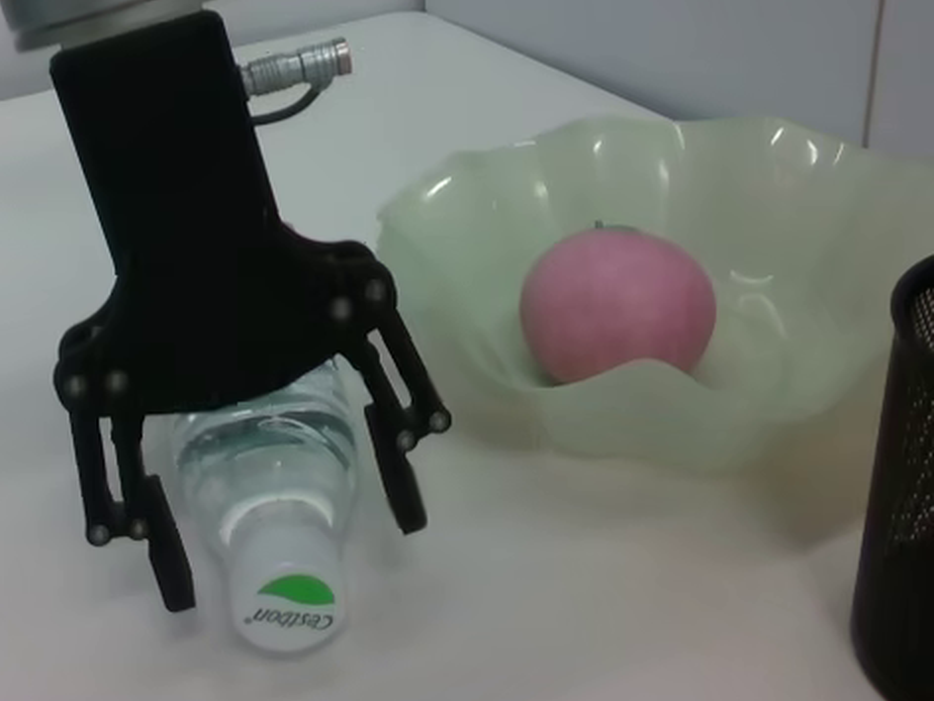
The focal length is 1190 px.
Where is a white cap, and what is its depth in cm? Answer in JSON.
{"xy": [285, 565], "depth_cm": 31.4}
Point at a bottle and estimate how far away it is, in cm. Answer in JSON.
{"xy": [268, 466], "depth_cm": 34.6}
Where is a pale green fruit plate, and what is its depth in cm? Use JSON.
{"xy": [804, 224], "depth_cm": 48.5}
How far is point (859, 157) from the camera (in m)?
0.479
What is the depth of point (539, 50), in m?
0.790
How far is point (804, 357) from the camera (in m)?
0.451
